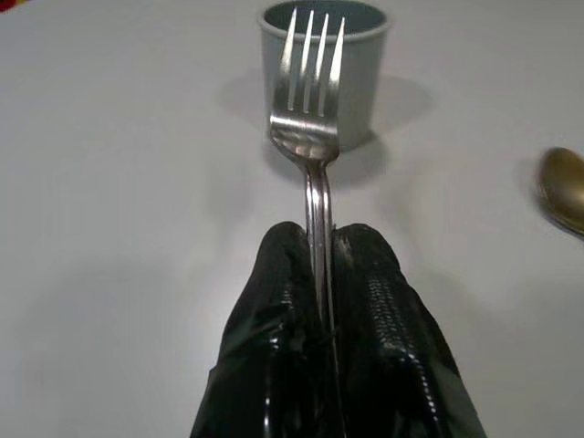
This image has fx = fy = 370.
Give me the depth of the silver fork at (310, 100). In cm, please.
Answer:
approx. 13.1 cm
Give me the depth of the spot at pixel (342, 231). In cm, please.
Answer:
approx. 9.1 cm
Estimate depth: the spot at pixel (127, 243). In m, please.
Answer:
approx. 0.217 m
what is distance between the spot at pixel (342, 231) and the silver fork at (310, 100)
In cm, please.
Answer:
approx. 6.0 cm
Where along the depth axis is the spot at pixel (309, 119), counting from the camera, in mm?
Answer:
approx. 127 mm
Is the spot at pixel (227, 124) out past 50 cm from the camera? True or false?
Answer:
false
